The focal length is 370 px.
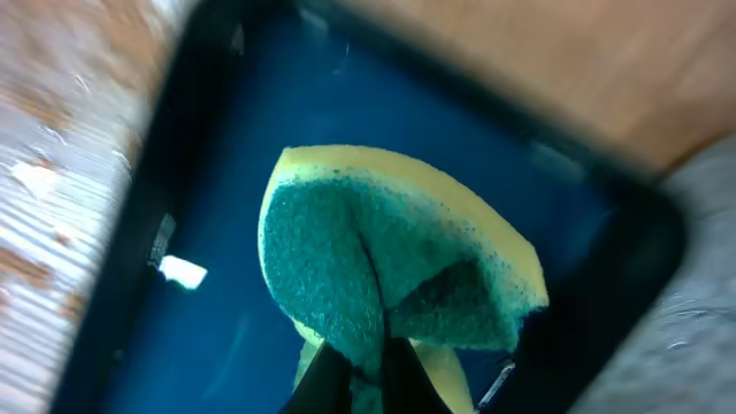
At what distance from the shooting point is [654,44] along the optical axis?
15.3 centimetres

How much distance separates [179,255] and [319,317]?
119 mm

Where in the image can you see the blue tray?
(173, 344)

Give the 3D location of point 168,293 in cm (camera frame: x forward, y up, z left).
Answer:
(17.1, -4.0, 9.2)

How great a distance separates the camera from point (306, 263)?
0.07 metres

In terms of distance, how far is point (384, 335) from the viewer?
77 mm

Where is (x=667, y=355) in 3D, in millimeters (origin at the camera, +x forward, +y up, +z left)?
(193, -78, -157)

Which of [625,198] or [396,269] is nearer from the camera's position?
[396,269]

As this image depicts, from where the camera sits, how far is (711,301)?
18.5cm

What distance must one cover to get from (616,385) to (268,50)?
0.24 meters

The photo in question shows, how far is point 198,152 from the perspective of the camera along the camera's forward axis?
15.4 cm

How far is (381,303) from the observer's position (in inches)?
2.97

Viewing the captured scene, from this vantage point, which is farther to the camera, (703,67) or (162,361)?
(162,361)

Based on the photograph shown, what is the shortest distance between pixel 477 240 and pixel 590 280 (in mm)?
122

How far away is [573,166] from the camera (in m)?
0.16

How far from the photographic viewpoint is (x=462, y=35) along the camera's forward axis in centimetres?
14.9

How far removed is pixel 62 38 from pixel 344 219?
0.495 feet

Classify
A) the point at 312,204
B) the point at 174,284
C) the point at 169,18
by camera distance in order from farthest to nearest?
the point at 174,284 > the point at 169,18 > the point at 312,204
